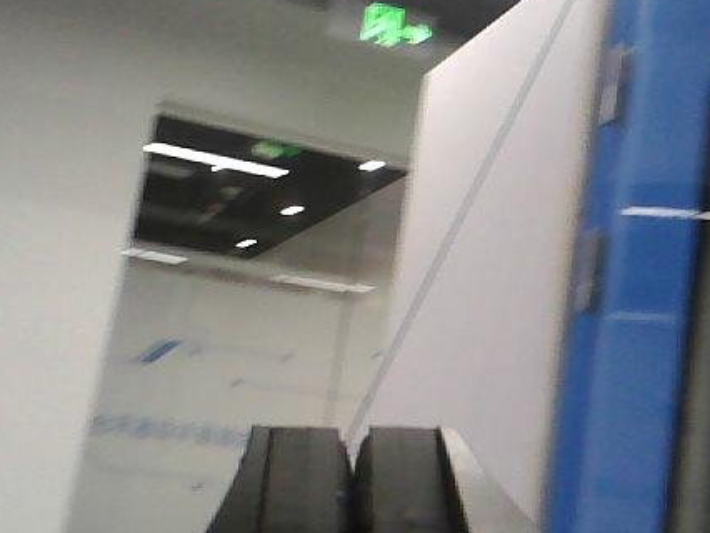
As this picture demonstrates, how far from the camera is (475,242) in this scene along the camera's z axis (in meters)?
1.29

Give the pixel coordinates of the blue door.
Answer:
(649, 313)

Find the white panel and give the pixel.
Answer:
[484,262]

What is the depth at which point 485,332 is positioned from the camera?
1174mm

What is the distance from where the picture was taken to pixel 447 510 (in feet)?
0.33

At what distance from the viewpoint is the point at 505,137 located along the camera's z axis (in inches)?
49.75

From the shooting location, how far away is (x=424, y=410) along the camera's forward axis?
127.2cm

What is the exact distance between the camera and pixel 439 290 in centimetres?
137.0

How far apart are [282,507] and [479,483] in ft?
0.08

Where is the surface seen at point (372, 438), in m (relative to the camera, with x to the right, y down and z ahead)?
(0.002, 0.024, 0.115)

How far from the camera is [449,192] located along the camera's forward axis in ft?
4.69

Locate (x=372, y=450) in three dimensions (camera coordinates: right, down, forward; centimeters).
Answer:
(0.2, 2.4, 11.0)

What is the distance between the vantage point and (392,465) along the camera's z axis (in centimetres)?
10.7
